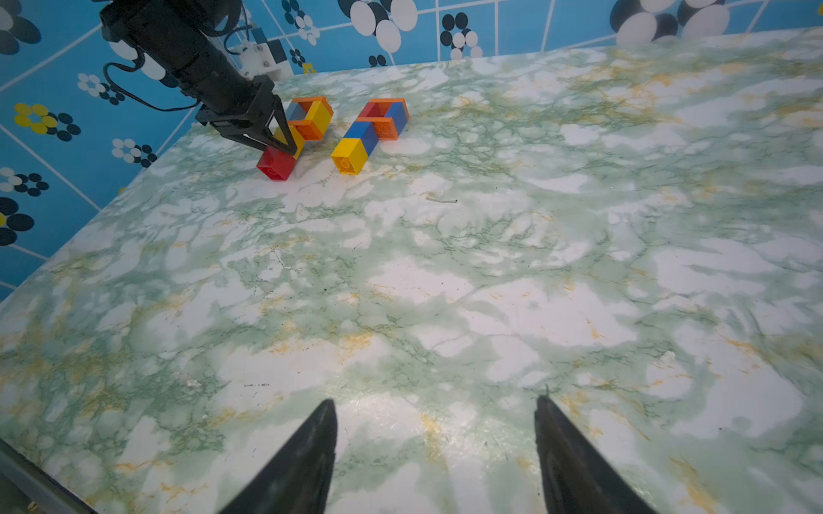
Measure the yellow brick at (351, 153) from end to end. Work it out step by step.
Physical size ~ 5.3 cm
Edge pixels: (339, 171), (361, 140)
Size in the image = sqrt((361 - 339)**2 + (171 - 140)**2) = 38 px
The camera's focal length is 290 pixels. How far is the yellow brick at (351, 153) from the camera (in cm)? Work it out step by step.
Depth = focal length * physical size / size in the image = 290 * 5.3 / 38 = 40.4 cm
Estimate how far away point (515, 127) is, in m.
0.415
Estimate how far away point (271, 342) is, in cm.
29.7
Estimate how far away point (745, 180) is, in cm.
29.7
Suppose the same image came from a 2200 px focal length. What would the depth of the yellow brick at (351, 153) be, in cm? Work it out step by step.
Depth = focal length * physical size / size in the image = 2200 * 5.3 / 38 = 306.8 cm
